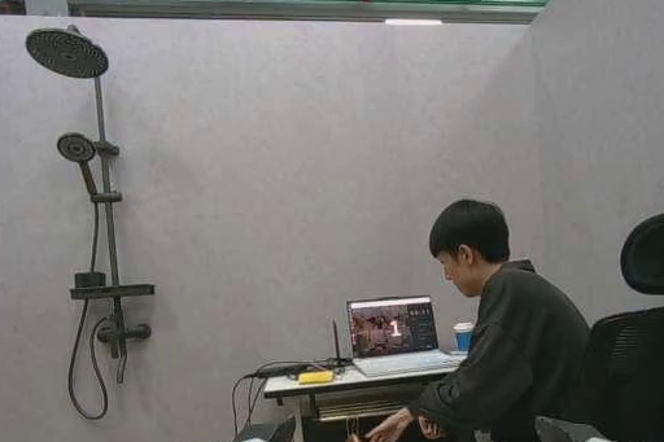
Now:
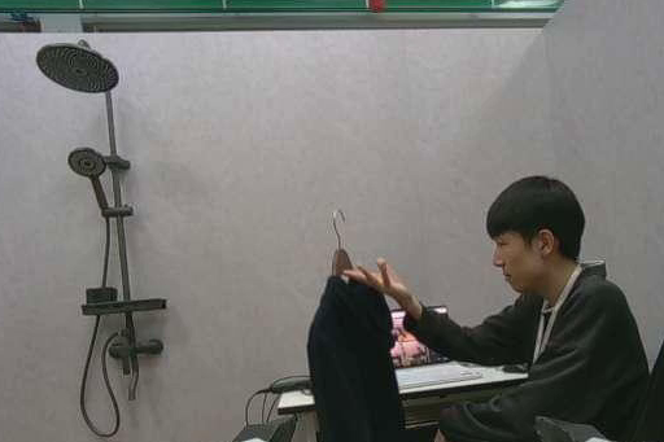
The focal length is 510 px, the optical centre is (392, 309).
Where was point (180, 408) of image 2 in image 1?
[168, 392]
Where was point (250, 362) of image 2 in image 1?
[238, 347]
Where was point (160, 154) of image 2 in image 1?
[149, 141]
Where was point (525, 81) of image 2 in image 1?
[511, 76]
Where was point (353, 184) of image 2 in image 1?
[340, 174]
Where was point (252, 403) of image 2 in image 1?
[238, 388]
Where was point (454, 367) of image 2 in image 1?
[436, 355]
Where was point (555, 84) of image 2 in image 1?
[540, 80]
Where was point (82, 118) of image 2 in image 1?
[71, 103]
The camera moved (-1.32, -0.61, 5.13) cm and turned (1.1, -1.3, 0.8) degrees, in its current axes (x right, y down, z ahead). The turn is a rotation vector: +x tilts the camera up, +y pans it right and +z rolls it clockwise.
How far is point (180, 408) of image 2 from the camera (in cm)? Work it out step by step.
In image 1: (168, 392)
Lens distortion: small
Corrected for the turn = (168, 392) rotated by (-1.1, 1.3, -0.8) degrees = (182, 404)
Shift in y = 404 − 408 = -4 px, too small to triangulate
Depth ≈ 202.9 cm
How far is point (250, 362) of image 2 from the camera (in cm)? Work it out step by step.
In image 1: (238, 347)
Lens distortion: small
Corrected for the turn = (238, 347) rotated by (-1.1, 1.3, -0.8) degrees = (251, 359)
Shift in y = 359 − 362 = -3 px, too small to triangulate
Depth ≈ 207.1 cm
